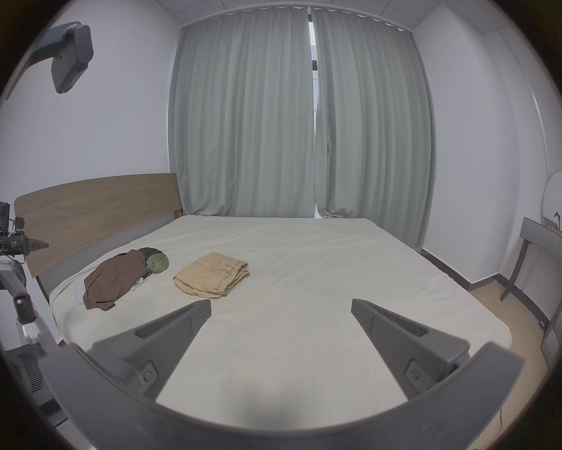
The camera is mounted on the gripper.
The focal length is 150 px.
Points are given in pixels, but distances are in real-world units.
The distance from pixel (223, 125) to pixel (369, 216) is 67.5 inches.
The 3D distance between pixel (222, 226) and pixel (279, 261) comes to 26.9 inches.
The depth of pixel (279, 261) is 27.4 inches.
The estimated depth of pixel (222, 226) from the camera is 46.2 inches.
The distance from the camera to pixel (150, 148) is 41.5 inches.
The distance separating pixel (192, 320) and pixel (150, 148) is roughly 67.9 inches.
